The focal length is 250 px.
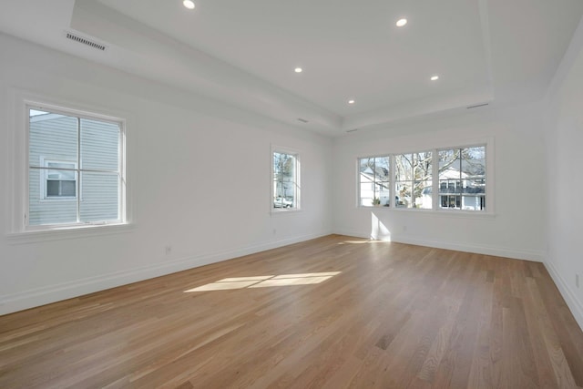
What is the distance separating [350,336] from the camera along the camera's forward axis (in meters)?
2.09

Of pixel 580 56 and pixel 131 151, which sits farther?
pixel 131 151

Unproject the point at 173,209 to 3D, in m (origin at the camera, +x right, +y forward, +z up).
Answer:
(-1.76, 3.76, -0.23)

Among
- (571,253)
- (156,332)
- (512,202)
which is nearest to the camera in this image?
(156,332)

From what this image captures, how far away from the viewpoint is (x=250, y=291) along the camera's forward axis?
3.04m

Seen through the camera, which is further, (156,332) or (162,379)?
(156,332)

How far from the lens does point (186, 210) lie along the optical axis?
391 centimetres

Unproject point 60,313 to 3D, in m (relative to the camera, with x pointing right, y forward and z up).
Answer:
(-2.29, 2.50, -1.18)

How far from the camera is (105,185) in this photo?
3.21 m

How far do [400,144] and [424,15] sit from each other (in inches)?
139

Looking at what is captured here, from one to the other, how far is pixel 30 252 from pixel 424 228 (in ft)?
20.8

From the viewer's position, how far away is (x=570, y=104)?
2688 mm

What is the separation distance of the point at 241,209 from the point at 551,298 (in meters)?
4.38

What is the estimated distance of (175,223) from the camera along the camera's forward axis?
12.4ft

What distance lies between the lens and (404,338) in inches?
81.1

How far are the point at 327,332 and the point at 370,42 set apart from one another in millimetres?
3259

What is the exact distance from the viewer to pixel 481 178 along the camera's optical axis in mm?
4914

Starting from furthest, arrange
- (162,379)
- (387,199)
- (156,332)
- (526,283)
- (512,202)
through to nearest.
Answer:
1. (387,199)
2. (512,202)
3. (526,283)
4. (156,332)
5. (162,379)

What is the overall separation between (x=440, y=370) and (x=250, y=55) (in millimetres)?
3851

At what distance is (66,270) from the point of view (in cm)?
285

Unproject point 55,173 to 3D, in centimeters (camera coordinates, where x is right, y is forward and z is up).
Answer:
(-269, 287, 24)

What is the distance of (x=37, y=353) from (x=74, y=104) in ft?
8.25

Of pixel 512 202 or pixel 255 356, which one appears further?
pixel 512 202
